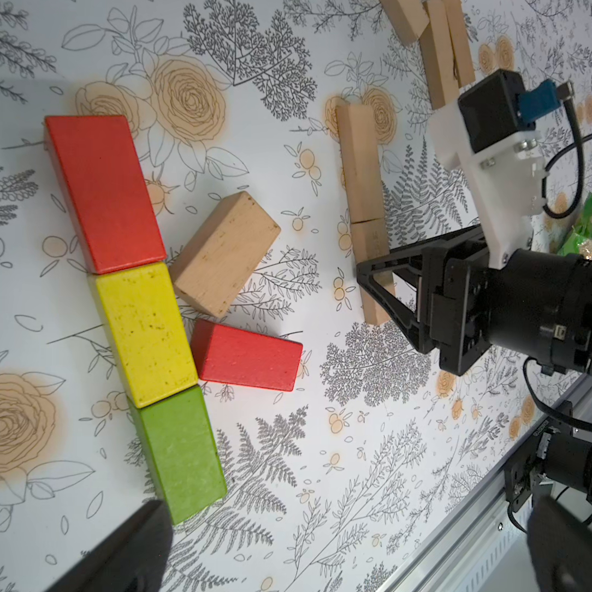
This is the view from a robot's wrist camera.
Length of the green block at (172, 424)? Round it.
6cm
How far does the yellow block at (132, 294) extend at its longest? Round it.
6cm
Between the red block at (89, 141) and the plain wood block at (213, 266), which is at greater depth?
The plain wood block
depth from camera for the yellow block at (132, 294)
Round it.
16cm
